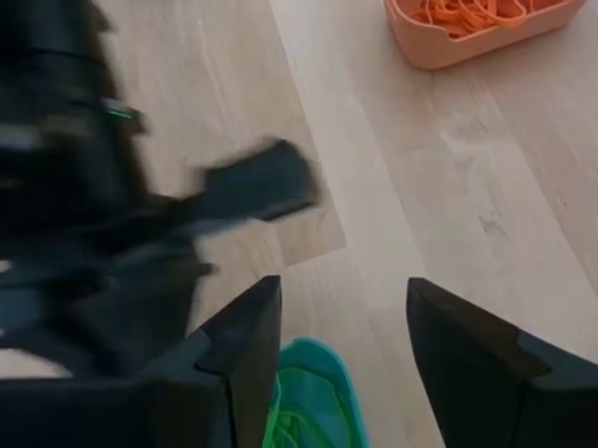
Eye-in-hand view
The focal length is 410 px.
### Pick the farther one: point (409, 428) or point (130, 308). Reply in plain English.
Between point (409, 428) and point (130, 308), the greater distance from the camera belongs to point (409, 428).

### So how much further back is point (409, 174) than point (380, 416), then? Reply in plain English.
The difference in camera distance, point (409, 174) minus point (380, 416), is 0.045 metres.

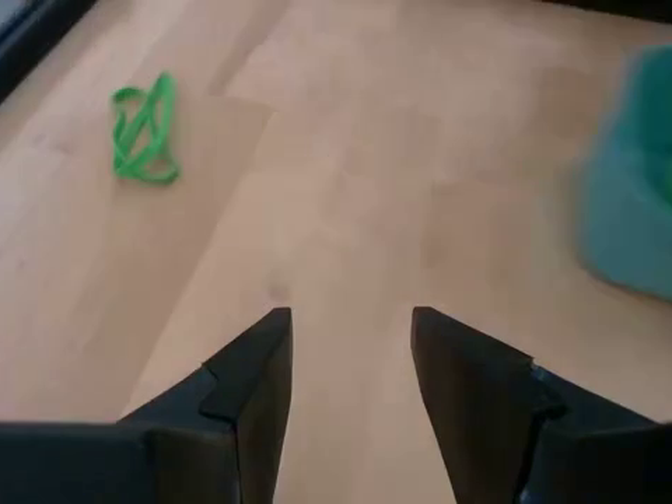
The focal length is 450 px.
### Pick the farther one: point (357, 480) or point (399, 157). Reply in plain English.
Between point (357, 480) and point (399, 157), the greater distance from the camera belongs to point (399, 157).

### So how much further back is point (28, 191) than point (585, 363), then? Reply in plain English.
The difference in camera distance, point (28, 191) minus point (585, 363), is 0.031 metres.

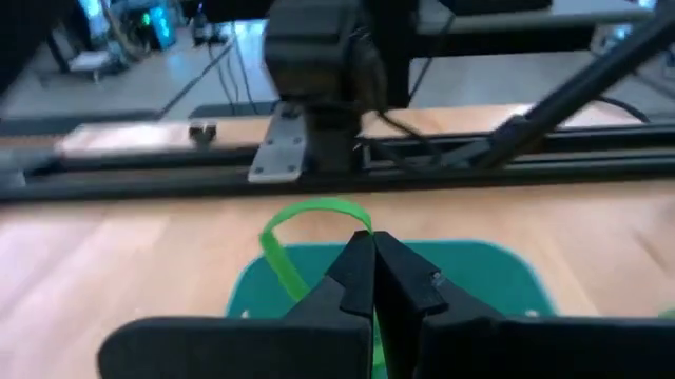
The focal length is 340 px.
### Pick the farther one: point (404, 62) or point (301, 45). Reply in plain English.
Between point (404, 62) and point (301, 45), the greater distance from the camera belongs to point (404, 62).

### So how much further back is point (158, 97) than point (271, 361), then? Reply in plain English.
The difference in camera distance, point (158, 97) minus point (271, 361), is 2.788 metres.

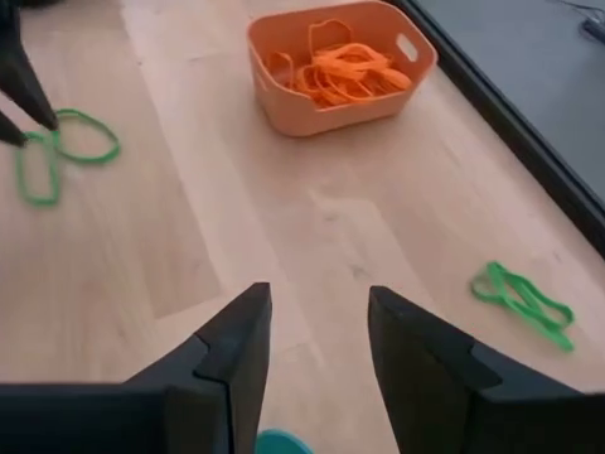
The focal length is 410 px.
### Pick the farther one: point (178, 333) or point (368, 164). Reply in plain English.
Between point (178, 333) and point (368, 164), the greater distance from the camera belongs to point (368, 164).

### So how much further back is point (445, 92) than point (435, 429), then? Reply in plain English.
The difference in camera distance, point (445, 92) minus point (435, 429), is 0.354 metres.

